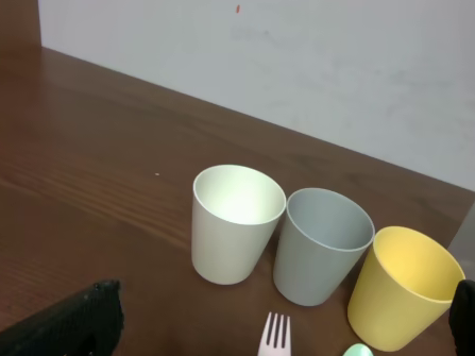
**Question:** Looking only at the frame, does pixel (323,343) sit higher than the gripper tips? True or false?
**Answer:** false

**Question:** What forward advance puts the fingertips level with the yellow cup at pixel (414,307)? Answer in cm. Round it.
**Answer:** 11 centimeters

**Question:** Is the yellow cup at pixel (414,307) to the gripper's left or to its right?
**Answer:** right

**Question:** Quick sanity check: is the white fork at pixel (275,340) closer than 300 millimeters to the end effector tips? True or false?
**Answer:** true

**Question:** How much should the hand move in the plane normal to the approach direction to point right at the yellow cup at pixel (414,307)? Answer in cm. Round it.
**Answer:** right 9 centimeters and down 12 centimeters

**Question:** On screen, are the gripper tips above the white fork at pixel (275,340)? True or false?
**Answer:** true

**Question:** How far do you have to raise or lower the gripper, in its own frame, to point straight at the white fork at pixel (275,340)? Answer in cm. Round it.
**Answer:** down 16 centimeters

